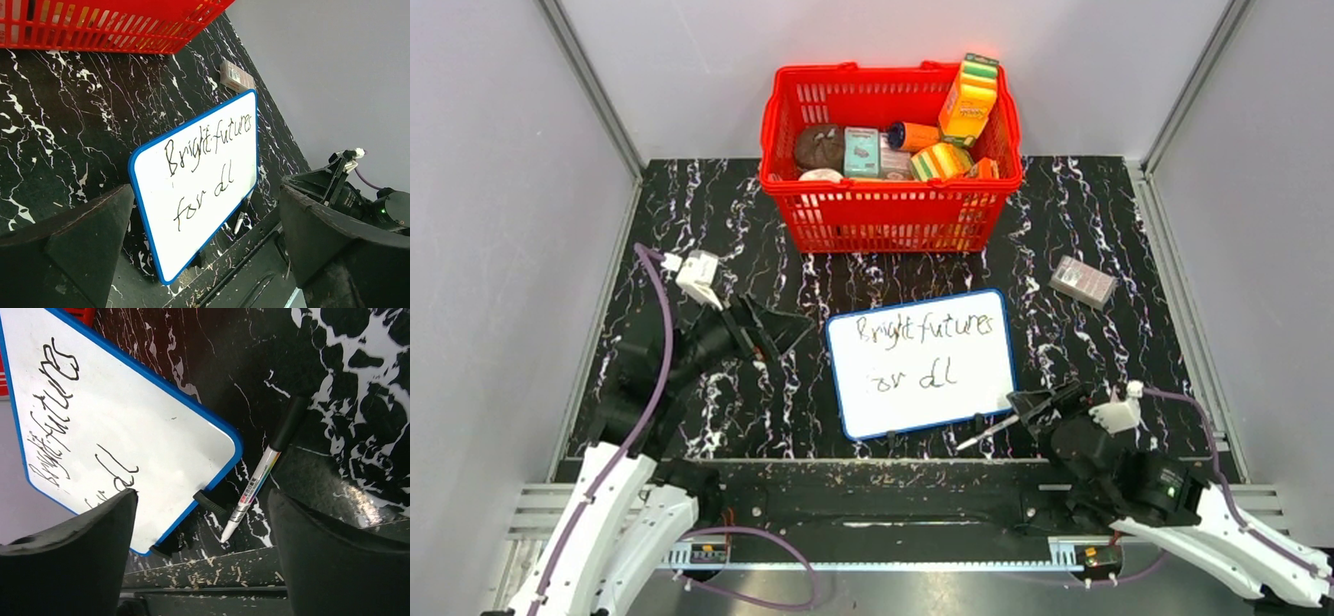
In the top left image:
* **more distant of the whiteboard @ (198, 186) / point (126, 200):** the whiteboard @ (198, 186)
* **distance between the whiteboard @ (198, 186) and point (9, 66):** 0.313 metres
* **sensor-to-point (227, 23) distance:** 0.820 metres
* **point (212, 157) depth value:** 0.377 metres
